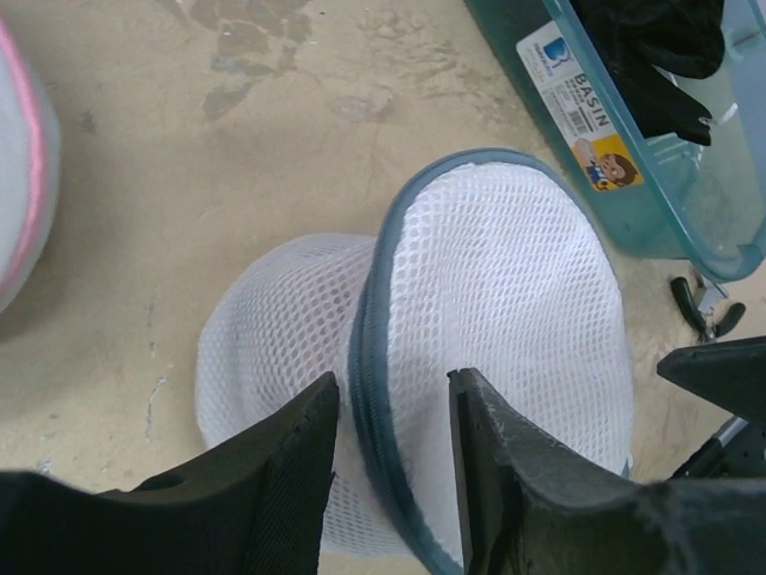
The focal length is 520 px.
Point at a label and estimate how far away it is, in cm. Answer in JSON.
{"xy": [567, 90], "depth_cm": 34.9}
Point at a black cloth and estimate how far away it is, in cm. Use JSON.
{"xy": [648, 32], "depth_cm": 41.0}
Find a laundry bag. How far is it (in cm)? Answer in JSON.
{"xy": [479, 288], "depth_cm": 18.5}
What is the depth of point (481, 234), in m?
0.182
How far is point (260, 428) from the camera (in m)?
0.101
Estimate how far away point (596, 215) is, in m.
0.421
